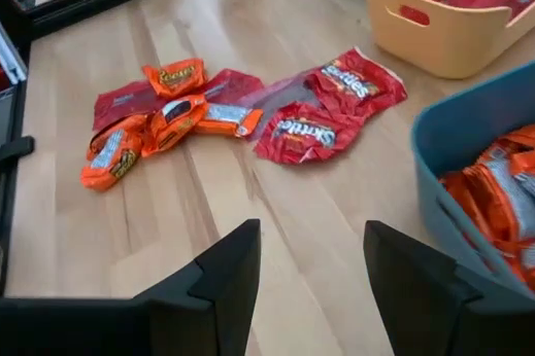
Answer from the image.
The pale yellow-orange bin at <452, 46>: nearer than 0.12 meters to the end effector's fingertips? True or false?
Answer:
False
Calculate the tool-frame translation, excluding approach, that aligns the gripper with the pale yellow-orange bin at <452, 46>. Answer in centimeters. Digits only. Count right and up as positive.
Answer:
[13.0, 5.7]
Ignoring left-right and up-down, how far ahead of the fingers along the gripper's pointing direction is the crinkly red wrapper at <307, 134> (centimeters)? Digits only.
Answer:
18.9
